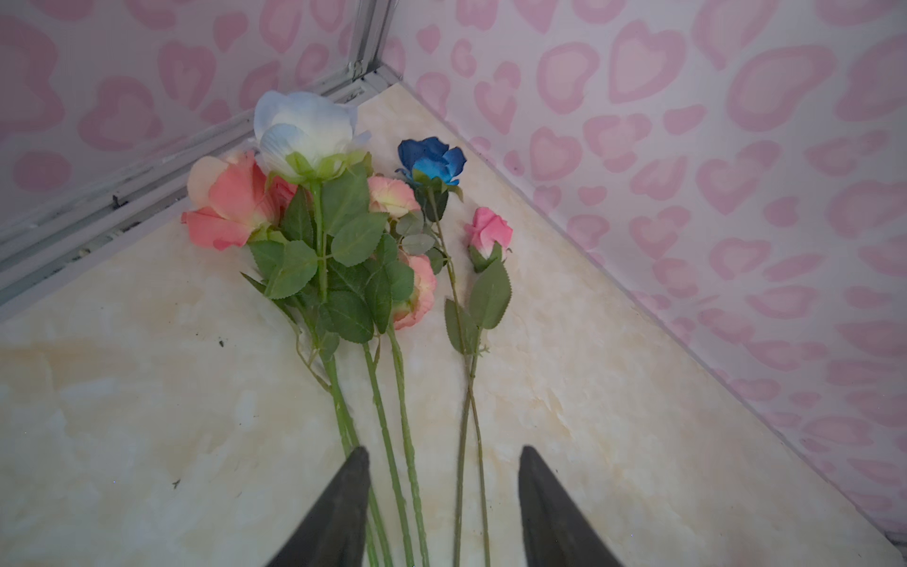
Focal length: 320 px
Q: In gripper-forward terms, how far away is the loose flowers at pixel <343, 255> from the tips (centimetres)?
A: About 16.9 centimetres, forward only.
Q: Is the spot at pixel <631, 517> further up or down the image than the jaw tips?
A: The spot at pixel <631, 517> is further down in the image.
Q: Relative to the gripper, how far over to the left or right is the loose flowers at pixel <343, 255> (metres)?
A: Best guess: 0.078 metres to the left.
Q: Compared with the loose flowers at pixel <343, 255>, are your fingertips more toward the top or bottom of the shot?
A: The fingertips are closer to the bottom edge than the loose flowers at pixel <343, 255>.
